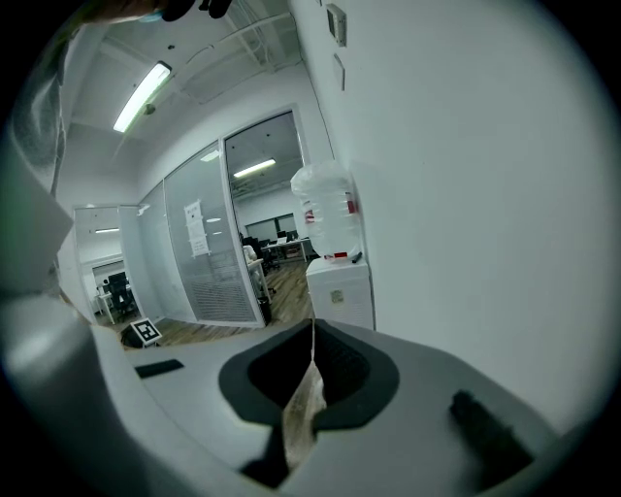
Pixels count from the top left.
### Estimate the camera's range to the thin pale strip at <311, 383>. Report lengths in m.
about 0.804 m

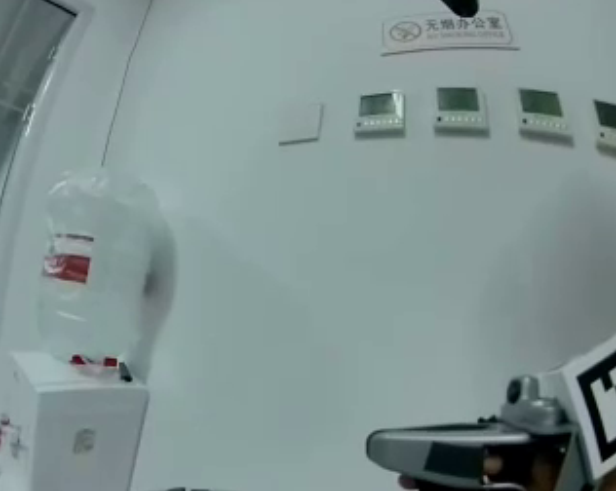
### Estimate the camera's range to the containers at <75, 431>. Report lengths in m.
about 0.374 m

